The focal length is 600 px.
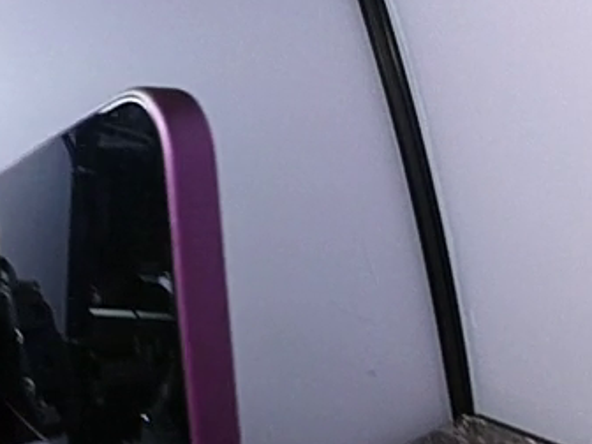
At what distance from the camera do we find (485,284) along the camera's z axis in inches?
34.26

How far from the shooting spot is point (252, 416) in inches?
32.17

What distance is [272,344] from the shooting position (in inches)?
32.87

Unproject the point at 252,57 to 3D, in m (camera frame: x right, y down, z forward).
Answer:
(-0.058, -0.234, 0.838)

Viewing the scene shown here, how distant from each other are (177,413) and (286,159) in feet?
2.571

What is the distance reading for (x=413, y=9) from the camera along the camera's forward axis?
0.859 meters

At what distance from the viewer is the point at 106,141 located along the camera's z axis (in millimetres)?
91

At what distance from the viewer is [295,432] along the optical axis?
2.769 ft

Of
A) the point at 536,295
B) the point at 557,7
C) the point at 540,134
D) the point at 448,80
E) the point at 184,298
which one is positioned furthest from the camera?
the point at 448,80

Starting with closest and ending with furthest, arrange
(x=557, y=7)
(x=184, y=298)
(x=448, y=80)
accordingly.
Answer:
(x=184, y=298), (x=557, y=7), (x=448, y=80)

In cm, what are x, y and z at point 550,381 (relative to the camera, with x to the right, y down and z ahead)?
(36.0, 21.2, 77.4)

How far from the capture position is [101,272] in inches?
3.84

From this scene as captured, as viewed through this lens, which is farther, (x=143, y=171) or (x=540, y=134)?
(x=540, y=134)

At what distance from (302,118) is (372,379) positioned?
1.330ft

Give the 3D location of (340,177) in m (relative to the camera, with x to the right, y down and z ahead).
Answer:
(0.066, -0.066, 0.891)

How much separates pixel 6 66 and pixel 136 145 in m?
0.724

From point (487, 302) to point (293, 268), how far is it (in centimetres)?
29.7

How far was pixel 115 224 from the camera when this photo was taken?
3.59 inches

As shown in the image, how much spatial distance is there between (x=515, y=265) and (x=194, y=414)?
79.4 centimetres

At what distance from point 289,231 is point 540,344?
0.386 meters

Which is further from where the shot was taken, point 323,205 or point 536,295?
point 323,205

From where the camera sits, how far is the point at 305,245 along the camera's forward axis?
86.2 cm

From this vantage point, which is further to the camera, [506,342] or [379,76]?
[379,76]
